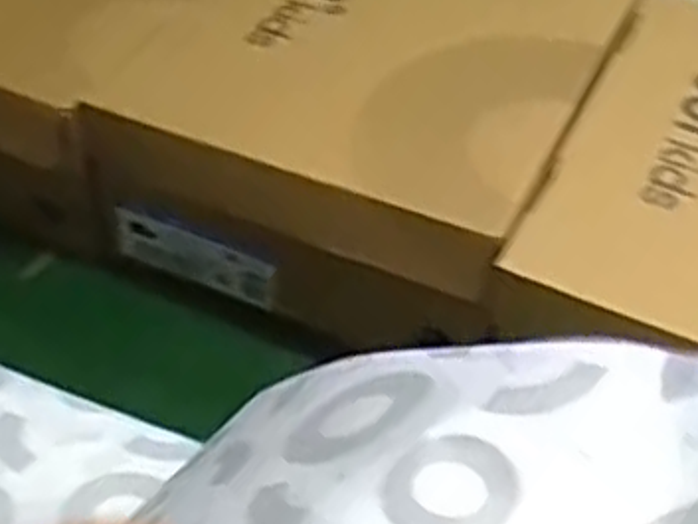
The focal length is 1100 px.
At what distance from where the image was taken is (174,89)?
59.6 cm

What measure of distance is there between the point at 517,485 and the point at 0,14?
493mm

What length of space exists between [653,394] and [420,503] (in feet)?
0.23

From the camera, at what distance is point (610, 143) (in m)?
0.58

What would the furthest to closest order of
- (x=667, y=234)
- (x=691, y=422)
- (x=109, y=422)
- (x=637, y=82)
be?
(x=637, y=82) > (x=667, y=234) > (x=109, y=422) > (x=691, y=422)

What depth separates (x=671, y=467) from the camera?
277mm

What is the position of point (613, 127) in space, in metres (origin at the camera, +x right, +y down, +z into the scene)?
(0.143, -0.073, 0.590)

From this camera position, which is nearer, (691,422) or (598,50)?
(691,422)

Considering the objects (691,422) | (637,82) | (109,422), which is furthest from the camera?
(637,82)

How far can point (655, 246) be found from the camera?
54.3 cm

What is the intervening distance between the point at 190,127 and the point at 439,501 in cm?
33.9

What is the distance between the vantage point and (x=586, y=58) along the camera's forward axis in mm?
627

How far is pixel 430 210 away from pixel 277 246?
124 mm

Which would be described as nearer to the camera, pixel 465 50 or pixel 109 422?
pixel 109 422

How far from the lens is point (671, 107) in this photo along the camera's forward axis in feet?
1.98

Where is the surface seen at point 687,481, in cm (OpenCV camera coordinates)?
(8.4, 5.4, 27.4)

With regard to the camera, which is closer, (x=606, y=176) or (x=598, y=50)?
(x=606, y=176)

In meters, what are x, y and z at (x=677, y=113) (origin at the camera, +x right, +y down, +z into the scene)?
(0.180, -0.081, 0.600)

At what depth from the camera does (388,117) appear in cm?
57.6

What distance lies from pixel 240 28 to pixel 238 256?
0.13m

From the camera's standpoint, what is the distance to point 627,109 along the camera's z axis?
600 mm

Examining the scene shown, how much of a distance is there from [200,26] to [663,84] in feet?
0.88

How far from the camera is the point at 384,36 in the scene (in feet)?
2.06
